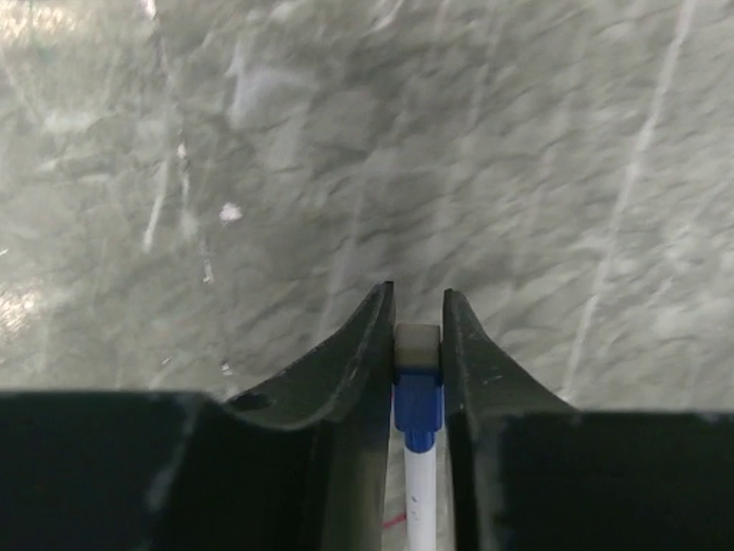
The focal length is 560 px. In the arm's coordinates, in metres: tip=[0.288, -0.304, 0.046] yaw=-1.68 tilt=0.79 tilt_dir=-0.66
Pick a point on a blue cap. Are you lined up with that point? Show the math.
Blue cap: pixel (420, 389)
Spot straight below the gripper: (378, 268)
Error right in the image ≈ -0.013 m (measured parallel to the ground, though from here the point appears right of the landing spot)
Error up in the image ≈ -0.010 m
Image right, in the arm's axes = (cos(yaw), sin(yaw)) = (cos(-1.68), sin(-1.68)) = (-0.109, -0.994)
Image up, in the arm's axes = (-sin(yaw), cos(yaw)) = (0.994, -0.109)
Move = error right * image right + error up * image up = -0.013 * (-0.109, -0.994) + (-0.010) * (0.994, -0.109) = (-0.009, 0.014) m
New position = tip + move = (0.288, -0.304) + (-0.009, 0.014) = (0.279, -0.290) m
Distance to move = sqrt((-0.009)^2 + 0.014^2) = 0.017 m
Lined up (within 0.02 m)? 0.017 < 0.02, so yes
